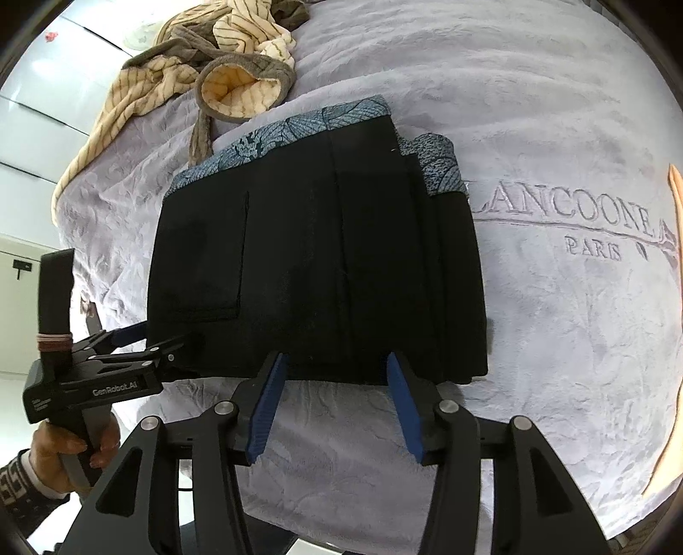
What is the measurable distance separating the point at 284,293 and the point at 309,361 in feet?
0.128

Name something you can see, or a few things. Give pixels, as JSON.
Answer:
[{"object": "embroidered lettering", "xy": [573, 211]}, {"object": "striped beige garment", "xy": [222, 56]}]

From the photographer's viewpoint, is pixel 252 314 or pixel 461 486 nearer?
pixel 461 486

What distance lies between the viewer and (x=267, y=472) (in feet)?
0.582

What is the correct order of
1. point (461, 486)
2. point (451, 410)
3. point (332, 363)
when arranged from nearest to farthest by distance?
point (461, 486), point (451, 410), point (332, 363)

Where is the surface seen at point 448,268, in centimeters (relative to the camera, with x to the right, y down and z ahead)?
(5.5, -1.0, 12.2)

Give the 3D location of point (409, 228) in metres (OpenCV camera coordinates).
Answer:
(0.035, -0.030, 0.124)

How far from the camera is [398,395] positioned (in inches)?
3.70

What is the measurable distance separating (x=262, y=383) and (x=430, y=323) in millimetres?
77

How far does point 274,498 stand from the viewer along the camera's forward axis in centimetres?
16.8

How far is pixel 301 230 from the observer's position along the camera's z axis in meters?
0.145

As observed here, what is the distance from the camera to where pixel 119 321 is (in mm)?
298

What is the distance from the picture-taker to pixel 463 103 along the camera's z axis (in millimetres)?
147

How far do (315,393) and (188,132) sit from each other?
13.39 inches

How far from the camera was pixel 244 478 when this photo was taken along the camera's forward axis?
0.184m

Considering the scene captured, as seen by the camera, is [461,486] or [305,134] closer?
[461,486]

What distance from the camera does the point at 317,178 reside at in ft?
0.482

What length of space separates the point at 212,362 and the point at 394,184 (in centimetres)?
15.8
